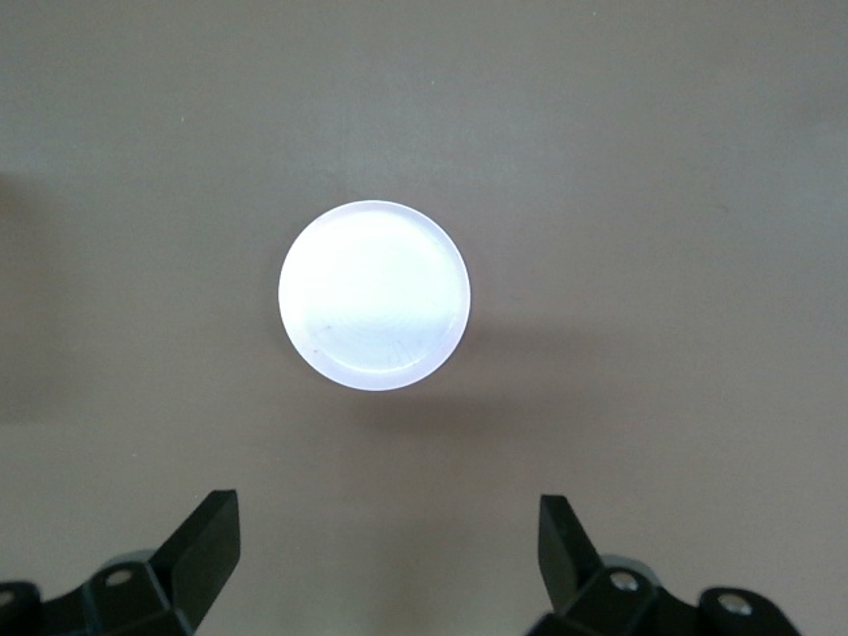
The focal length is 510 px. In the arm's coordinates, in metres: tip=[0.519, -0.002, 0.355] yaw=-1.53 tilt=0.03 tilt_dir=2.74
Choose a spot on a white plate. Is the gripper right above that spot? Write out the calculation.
White plate: at (375, 290)
Spot straight below the gripper: (417, 329)
Offset right in the image: about -0.041 m
Offset up in the image: about 0.039 m
Image right, in the arm's axes = (cos(yaw), sin(yaw)) = (cos(-1.53), sin(-1.53)) = (0.041, -0.999)
Image up, in the arm's axes = (-sin(yaw), cos(yaw)) = (0.999, 0.041)
Move = offset right * image right + offset up * image up = -0.041 * (0.041, -0.999) + 0.039 * (0.999, 0.041) = (0.037, 0.043) m
New position = tip + move = (0.519, -0.002) + (0.037, 0.043) = (0.556, 0.041) m
Length of the move = sqrt(0.037^2 + 0.043^2) = 0.057 m
Lined up (within 0.02 m)? 0.057 >= 0.02, so no
